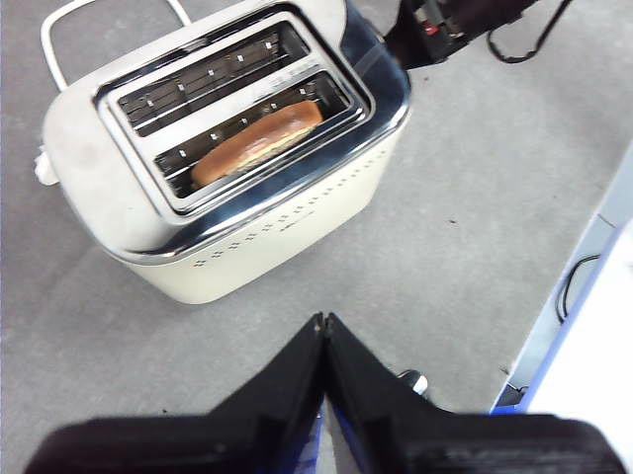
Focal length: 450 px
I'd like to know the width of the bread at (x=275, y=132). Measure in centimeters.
Looks like 2.4cm.
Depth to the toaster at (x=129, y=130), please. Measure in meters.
The depth is 0.303m.
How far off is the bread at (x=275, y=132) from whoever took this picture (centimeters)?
Around 29.4cm.
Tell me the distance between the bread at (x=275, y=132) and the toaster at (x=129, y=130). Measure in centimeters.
Around 10.0cm.
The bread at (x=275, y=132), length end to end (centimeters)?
9.7cm, roughly.
